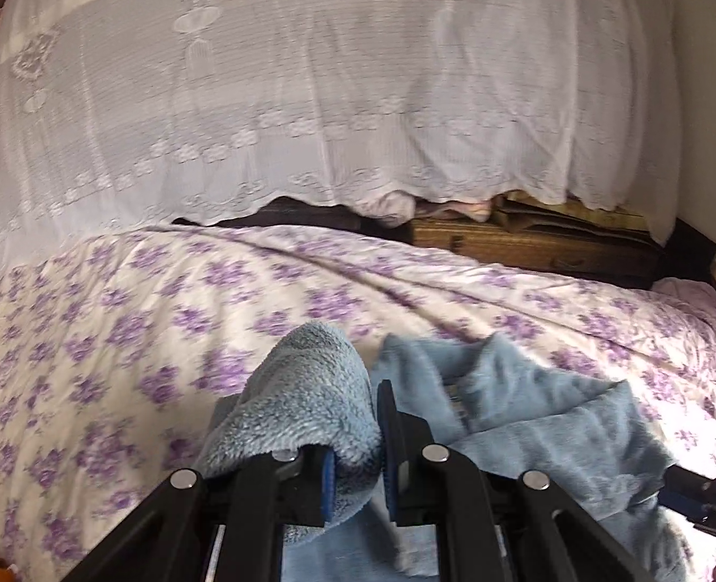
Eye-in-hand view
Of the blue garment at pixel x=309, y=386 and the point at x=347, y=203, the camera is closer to the blue garment at pixel x=309, y=386.
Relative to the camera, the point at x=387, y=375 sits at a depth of 28.2 centimetres.
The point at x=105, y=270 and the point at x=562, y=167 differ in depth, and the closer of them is the point at x=105, y=270.
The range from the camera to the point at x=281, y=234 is 53.4 centimetres.
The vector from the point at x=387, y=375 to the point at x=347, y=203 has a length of 41.4 centimetres.
